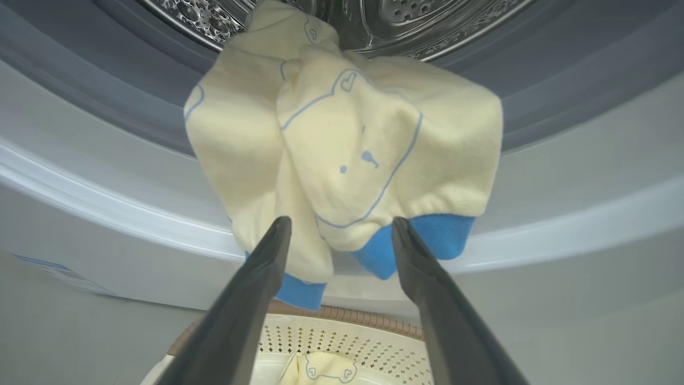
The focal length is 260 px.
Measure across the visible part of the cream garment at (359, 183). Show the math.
Physical size ≈ 14.8 cm
Endpoints: (183, 110), (470, 230)
Apparent size = √((470 − 183)² + (230 − 110)²) = 311 px
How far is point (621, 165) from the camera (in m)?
0.118
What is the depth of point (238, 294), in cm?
6.9
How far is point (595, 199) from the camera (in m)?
0.135
